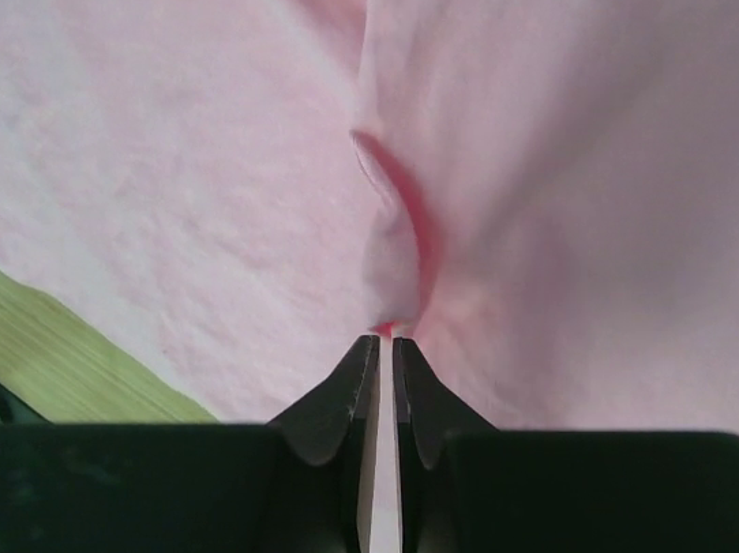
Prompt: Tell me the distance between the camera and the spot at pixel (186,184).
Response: 23.4 cm

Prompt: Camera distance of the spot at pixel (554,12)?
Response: 13.1 cm

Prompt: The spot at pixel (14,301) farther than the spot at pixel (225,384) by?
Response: 9.9 cm

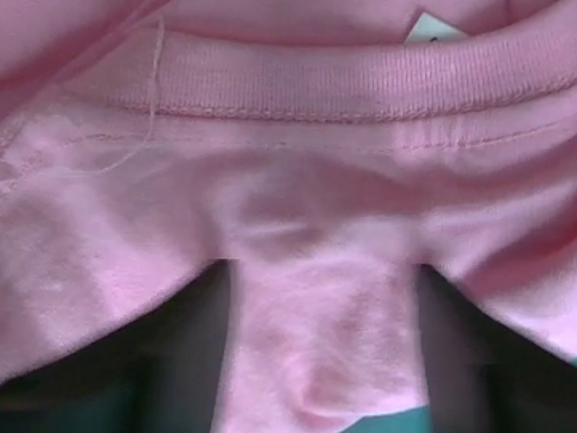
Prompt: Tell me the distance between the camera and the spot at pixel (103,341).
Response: 9.3 cm

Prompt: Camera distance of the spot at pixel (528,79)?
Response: 12.6 cm

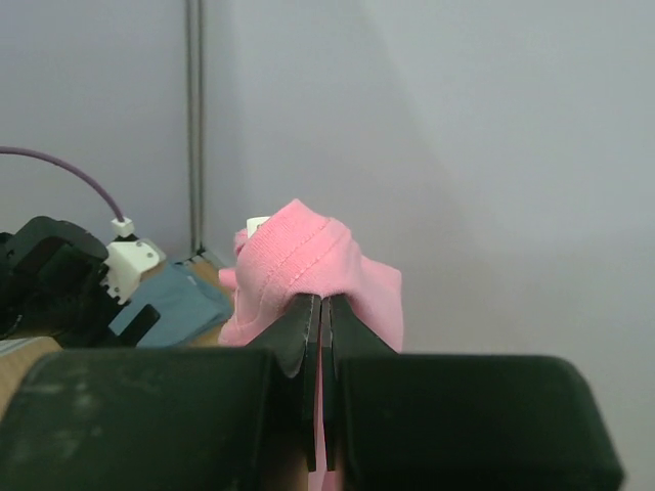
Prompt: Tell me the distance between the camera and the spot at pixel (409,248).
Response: 63.2 cm

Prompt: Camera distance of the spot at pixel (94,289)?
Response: 42.1 cm

